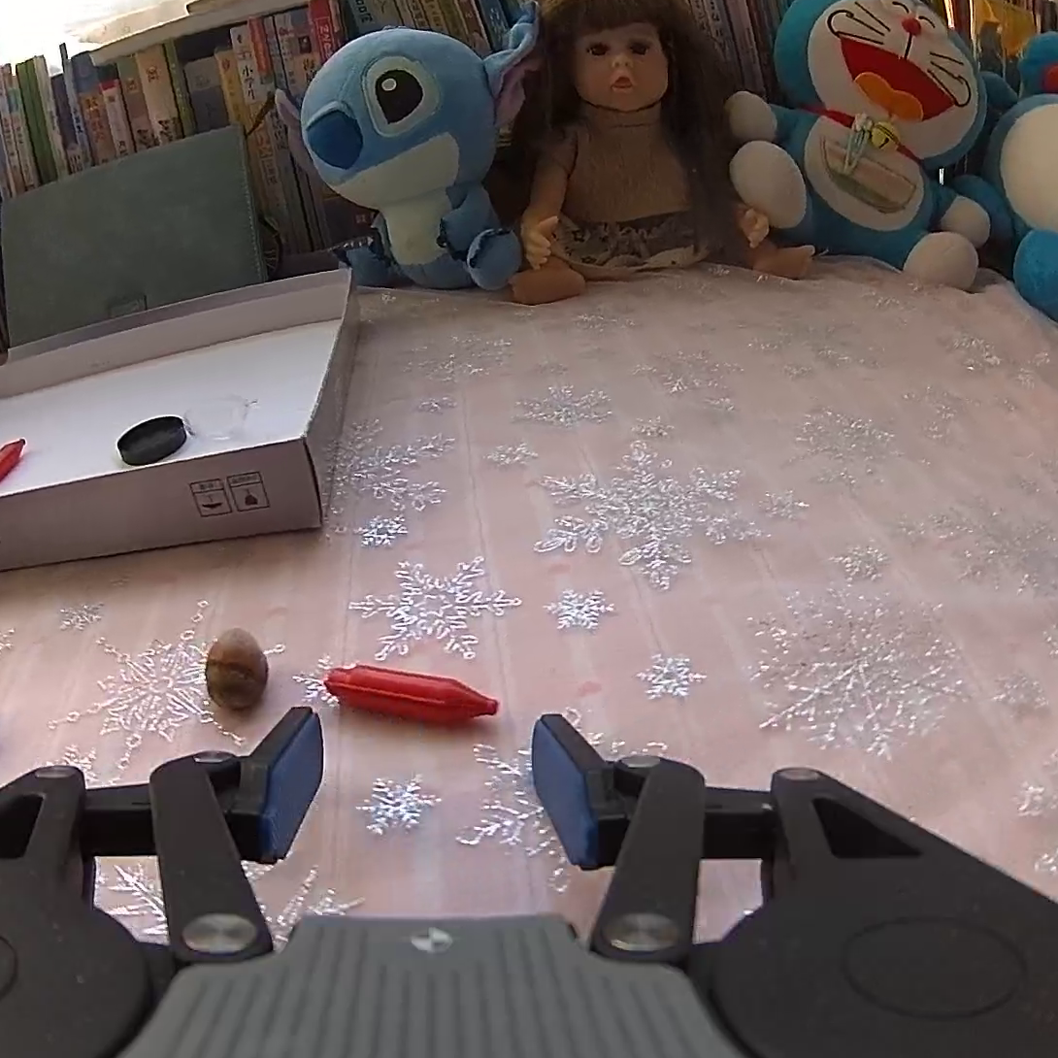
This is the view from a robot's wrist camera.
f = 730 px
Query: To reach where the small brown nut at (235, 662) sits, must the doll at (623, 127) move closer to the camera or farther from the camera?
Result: closer
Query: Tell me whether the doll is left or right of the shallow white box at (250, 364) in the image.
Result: right
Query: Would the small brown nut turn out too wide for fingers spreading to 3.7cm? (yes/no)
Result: no
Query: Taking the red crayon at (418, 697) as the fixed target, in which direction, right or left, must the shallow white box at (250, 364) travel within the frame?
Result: right
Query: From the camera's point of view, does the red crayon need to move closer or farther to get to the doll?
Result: farther
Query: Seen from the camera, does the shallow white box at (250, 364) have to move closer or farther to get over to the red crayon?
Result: closer
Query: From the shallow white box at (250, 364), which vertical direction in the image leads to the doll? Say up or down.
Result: up
